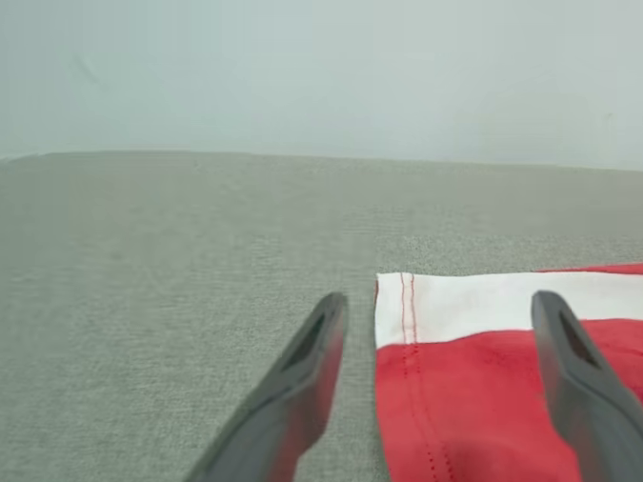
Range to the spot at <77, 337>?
Approx. 0.228m.
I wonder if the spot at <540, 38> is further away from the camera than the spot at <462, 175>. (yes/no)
Yes.
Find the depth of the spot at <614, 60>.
Approx. 0.453m.
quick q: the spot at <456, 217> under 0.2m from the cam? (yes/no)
No.
